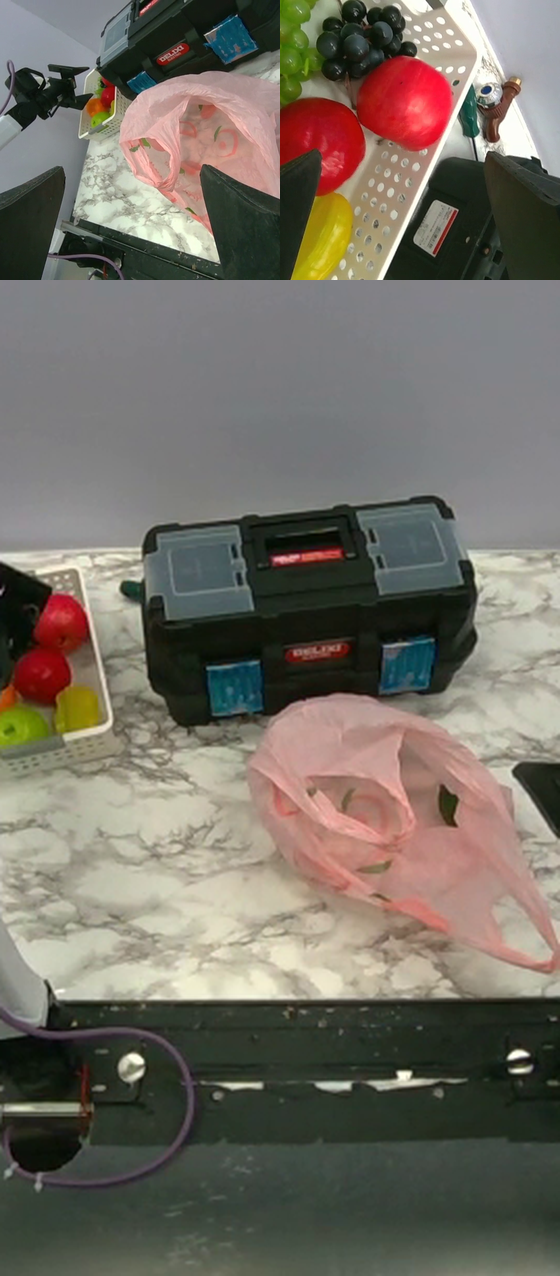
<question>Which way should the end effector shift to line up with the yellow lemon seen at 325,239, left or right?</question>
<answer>Left</answer>
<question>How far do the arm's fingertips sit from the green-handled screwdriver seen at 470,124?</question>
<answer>Around 23.7 centimeters</answer>
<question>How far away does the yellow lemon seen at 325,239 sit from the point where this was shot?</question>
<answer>Around 20.8 centimeters</answer>
